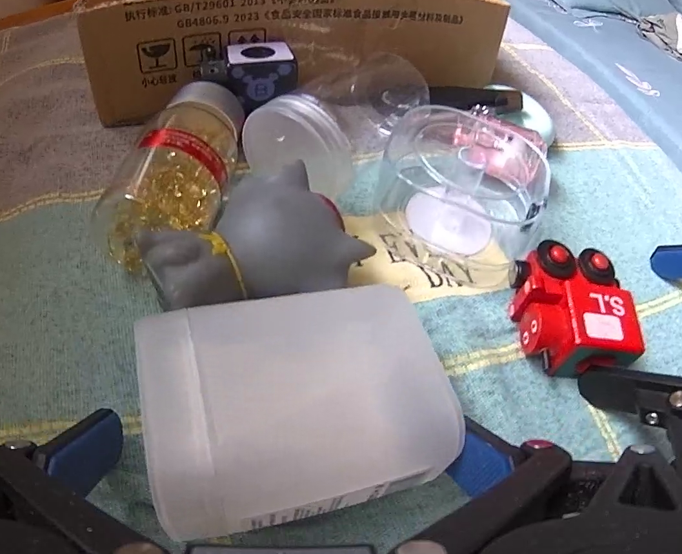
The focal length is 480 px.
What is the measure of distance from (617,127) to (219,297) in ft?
1.163

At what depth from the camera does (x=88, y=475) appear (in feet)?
0.344

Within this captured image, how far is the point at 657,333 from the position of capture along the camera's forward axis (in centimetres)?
20.6

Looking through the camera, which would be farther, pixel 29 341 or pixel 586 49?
pixel 586 49

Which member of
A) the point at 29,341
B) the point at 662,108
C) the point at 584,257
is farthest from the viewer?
the point at 662,108

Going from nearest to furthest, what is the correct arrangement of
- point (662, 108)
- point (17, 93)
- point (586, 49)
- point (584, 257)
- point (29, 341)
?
point (29, 341)
point (584, 257)
point (17, 93)
point (662, 108)
point (586, 49)

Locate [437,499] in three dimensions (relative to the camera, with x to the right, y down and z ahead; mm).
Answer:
(34, 73, 146)

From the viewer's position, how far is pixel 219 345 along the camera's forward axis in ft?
0.428

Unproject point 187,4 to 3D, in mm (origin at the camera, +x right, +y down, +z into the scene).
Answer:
(-73, -139, 206)

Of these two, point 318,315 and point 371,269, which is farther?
point 371,269

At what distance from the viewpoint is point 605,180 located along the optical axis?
0.282 metres

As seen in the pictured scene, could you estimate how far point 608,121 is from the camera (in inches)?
13.35

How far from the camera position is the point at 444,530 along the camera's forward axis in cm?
6.4

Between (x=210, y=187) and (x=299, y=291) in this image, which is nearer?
(x=299, y=291)

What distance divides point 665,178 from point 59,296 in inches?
15.66

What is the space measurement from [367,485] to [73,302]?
0.456 feet

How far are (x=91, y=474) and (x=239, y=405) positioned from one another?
45mm

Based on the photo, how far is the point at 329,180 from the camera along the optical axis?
0.198m

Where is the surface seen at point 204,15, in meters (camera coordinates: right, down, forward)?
(-0.065, -0.136, 0.214)

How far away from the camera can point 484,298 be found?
0.673 feet

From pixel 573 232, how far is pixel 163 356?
0.714 ft

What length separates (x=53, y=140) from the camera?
0.236m

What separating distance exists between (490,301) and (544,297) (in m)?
0.030
